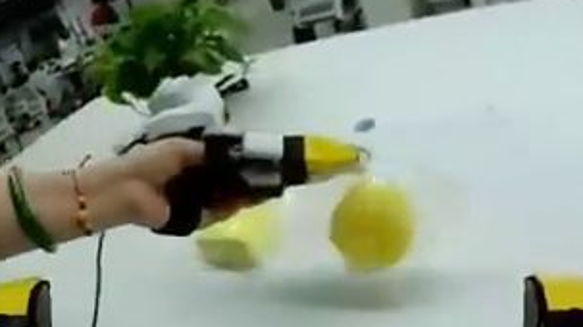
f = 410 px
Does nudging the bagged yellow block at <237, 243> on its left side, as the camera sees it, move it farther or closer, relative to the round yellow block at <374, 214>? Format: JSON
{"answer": "closer"}
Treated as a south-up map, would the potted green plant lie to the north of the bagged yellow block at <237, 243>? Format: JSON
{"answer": "no"}
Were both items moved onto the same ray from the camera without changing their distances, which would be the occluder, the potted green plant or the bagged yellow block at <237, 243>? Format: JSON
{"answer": "the bagged yellow block"}
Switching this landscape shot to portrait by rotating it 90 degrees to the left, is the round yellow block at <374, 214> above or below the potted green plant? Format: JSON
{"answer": "above"}
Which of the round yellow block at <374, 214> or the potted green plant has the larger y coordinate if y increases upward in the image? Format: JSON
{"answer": "the potted green plant"}
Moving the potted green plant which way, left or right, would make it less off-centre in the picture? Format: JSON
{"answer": "right"}
